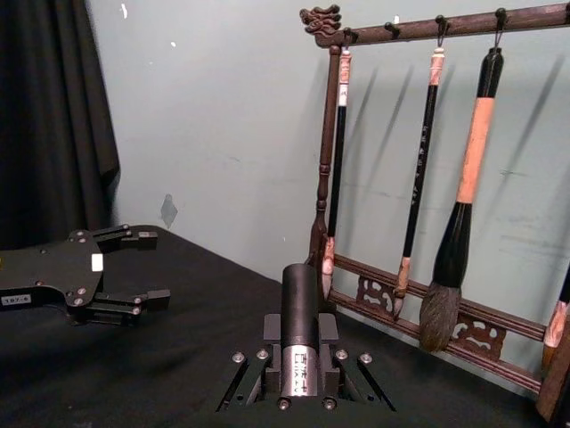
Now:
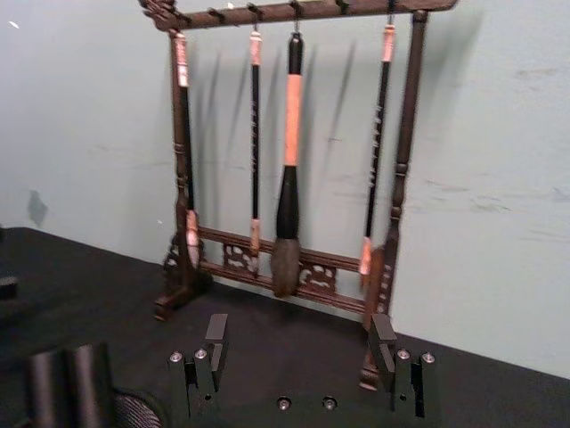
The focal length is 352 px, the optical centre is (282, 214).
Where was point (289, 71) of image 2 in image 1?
[479, 94]
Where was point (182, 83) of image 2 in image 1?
[341, 102]
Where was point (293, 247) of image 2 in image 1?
[455, 297]
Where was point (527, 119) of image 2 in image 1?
out of view
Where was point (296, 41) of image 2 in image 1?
[493, 58]
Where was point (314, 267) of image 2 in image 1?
[475, 323]
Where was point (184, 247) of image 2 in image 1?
[317, 273]
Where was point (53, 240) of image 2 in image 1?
[180, 242]
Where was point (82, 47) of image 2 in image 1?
[230, 63]
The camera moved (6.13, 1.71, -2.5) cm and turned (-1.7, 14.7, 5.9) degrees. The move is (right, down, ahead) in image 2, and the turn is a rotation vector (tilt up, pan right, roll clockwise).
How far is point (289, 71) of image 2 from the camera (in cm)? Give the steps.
Same point in image 1: (479, 94)
Lens distortion: small
Corrected for the turn = (479, 94) rotated by (1.7, -14.7, -5.9) degrees = (363, 81)
Shift in x = 363 - 289 = 74 px
Pixels from centre = 363 - 282 = 81 px
Depth = (focal length · move right - pixels from centre · move ahead) / shift = (352 · 6.13 - 81 · (-2.5)) / 74 = (2157.76 - (-202.5)) / 74 = 2360.26 / 74 = 31.9 cm
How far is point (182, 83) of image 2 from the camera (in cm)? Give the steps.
Same point in image 1: (341, 102)
Lens distortion: small
Corrected for the turn = (341, 102) rotated by (1.7, -14.7, -5.9) degrees = (238, 90)
Shift in x = 238 - 182 = 56 px
Pixels from centre = 238 - 282 = -44 px
Depth = (focal length · move right - pixels from centre · move ahead) / shift = (352 · 6.13 - (-44) · (-2.5)) / 56 = (2157.76 - 110) / 56 = 2047.76 / 56 = 36.6 cm
